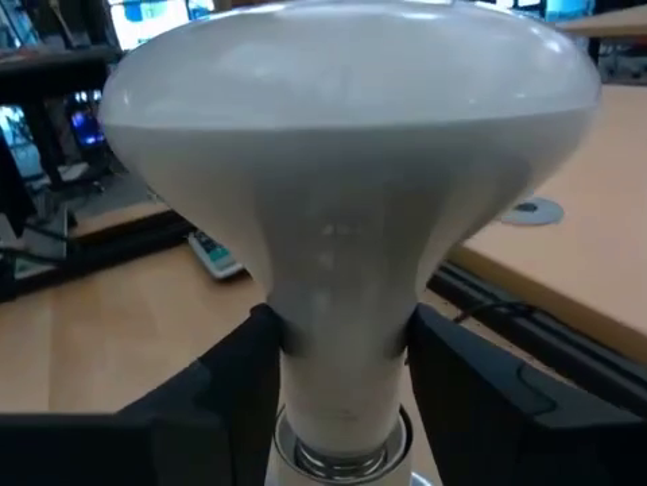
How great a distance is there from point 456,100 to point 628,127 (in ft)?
2.56

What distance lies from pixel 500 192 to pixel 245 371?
50 mm

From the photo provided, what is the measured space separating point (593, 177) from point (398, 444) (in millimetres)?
532

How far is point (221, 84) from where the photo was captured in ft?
0.20

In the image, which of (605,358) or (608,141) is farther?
(608,141)

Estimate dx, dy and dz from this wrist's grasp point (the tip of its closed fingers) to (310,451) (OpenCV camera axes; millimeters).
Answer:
(-9, 39, 12)

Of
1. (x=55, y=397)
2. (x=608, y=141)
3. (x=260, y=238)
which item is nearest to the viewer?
(x=260, y=238)

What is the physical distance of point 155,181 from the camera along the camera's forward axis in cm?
7.0

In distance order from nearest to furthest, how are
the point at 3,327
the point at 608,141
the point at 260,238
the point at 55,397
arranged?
the point at 260,238
the point at 55,397
the point at 3,327
the point at 608,141

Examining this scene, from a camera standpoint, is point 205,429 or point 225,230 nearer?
point 205,429

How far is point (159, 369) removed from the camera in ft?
1.05

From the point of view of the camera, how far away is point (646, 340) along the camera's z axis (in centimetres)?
30.3

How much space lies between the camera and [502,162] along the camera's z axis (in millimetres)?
66

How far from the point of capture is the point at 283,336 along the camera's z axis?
0.10 metres

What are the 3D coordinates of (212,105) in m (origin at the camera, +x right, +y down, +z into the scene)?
(-0.016, -0.019, 0.062)

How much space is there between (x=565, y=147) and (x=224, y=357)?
0.214 feet

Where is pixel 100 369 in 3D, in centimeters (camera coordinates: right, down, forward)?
(-17.1, 9.7, 32.6)

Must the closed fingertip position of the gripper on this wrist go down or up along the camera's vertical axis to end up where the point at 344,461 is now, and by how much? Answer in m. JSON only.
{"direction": "down", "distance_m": 0.040}

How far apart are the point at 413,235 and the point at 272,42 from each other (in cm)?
3.7

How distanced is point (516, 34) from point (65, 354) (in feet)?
1.28

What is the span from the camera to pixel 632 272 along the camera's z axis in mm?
368

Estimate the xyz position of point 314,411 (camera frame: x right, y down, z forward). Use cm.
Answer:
(-0.2, 4.1, 10.7)

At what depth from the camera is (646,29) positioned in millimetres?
1113

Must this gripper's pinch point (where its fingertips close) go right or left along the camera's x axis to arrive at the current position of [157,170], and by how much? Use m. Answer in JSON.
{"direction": "left", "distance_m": 0.031}

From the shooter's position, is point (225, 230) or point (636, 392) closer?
point (225, 230)

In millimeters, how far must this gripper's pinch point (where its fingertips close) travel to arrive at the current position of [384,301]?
25

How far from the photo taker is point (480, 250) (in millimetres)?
423
